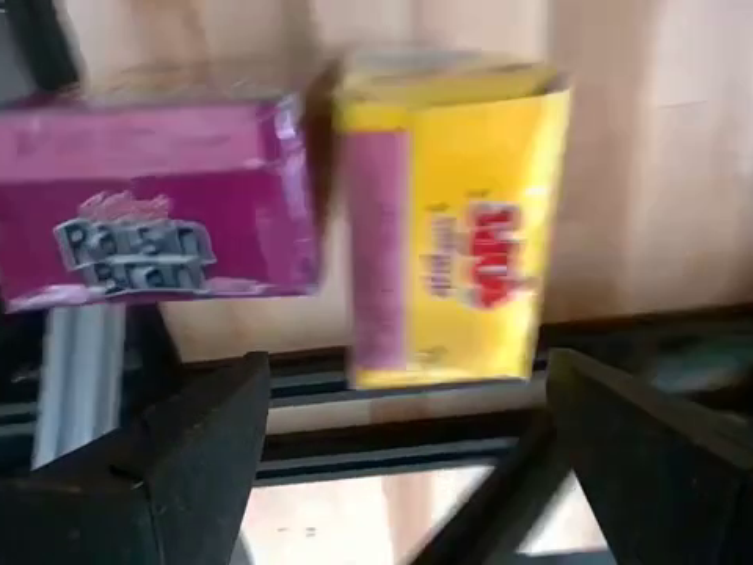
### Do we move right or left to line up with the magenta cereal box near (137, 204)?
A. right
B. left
B.

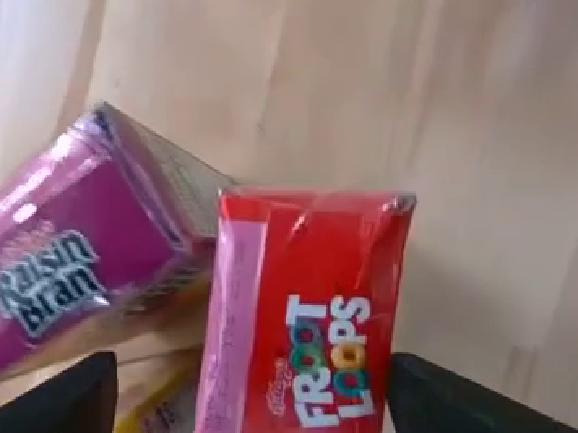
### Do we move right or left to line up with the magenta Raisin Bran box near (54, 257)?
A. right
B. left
B.

